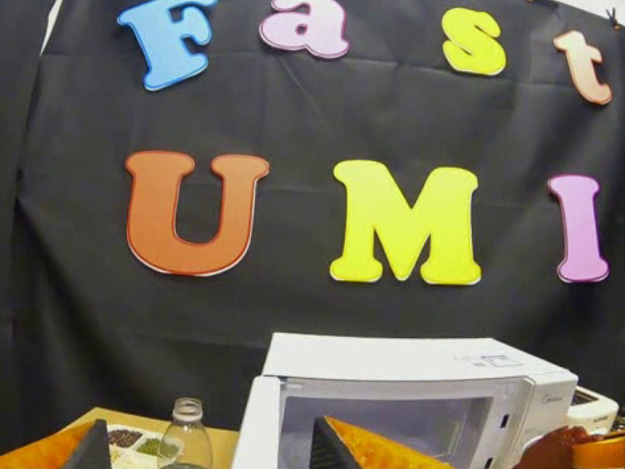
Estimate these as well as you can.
- does the point at 497,414 exceed 98 cm in distance from the camera
- nope
- does the point at 403,330 exceed 51 cm in distance from the camera
- yep
- does the point at 68,206 exceed 130 cm in distance from the camera
- nope
- does the point at 221,316 exceed 200 cm in distance from the camera
- nope
